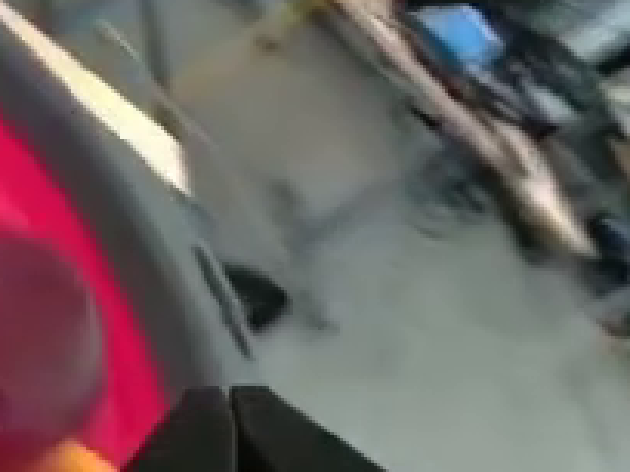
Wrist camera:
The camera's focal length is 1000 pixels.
1. From the camera, how far is the surface at (347, 60) in m? Answer in a sentence.
It's 5.23 m away.
2. what is distance of the surface at (233, 208) to the camera
Answer in m. Tell me briefly.
Close to 3.20 m.
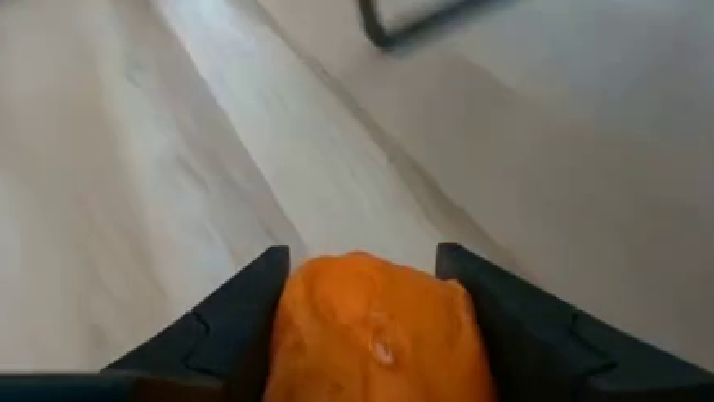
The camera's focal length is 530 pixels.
3. From the camera, how far is the surface at (208, 98) in m? Answer in a sentence.
It's 0.23 m away.
4. what is distance of the surface at (471, 154) to the camera
Answer in m. Tell me briefly.
Close to 0.18 m.
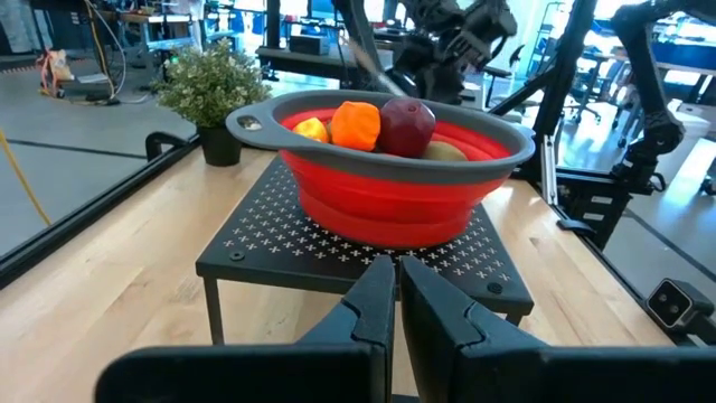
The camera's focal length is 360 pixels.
5. From the camera, how far is the surface at (492, 153) in m? Answer in a sentence.
It's 0.30 m away.
6. what is distance of the surface at (126, 24) to the camera
Answer in m. Tell me briefly.
Close to 4.06 m.
